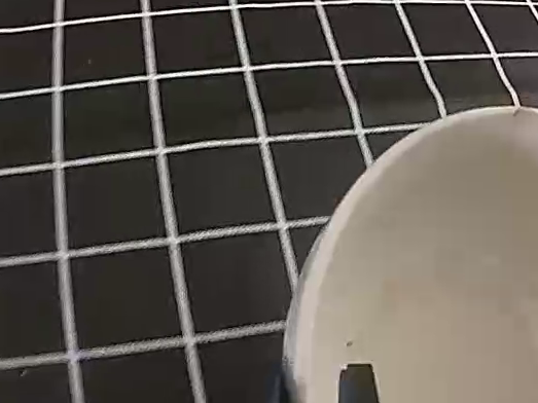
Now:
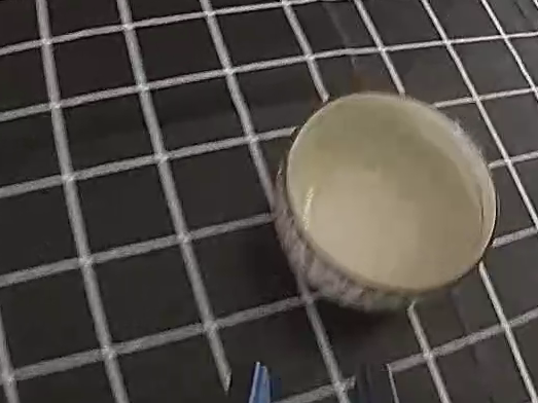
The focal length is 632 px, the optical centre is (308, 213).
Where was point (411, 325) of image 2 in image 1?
out of view
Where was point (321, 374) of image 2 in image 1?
out of view
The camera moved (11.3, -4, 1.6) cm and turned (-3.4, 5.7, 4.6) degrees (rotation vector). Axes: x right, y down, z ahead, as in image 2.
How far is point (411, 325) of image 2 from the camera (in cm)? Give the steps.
Match in image 1: out of view, so can't triangulate
Estimated depth ≈ 31.9 cm
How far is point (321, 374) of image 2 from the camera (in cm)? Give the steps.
Match in image 1: out of view, so can't triangulate
Estimated depth ≈ 29.7 cm
